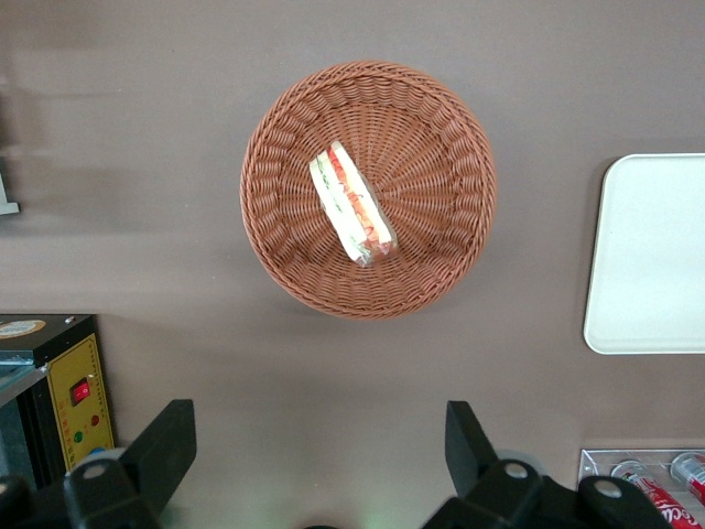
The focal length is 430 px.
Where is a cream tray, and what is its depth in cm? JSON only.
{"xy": [649, 254], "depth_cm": 55.5}
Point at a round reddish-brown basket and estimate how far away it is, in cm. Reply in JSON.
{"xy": [441, 144], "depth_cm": 51.2}
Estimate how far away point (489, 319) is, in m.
0.584
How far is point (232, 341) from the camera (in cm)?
59.9
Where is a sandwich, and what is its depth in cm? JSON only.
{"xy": [350, 204], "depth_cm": 45.2}
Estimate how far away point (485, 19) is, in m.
0.489
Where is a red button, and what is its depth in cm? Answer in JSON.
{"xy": [78, 397], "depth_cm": 55.3}
